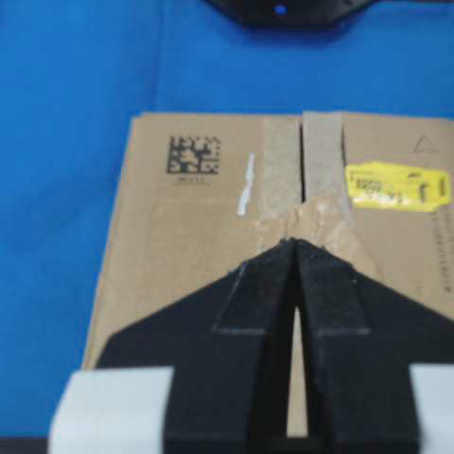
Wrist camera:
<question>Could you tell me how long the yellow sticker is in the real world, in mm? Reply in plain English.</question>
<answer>From one end to the other, the yellow sticker is roughly 61 millimetres.</answer>
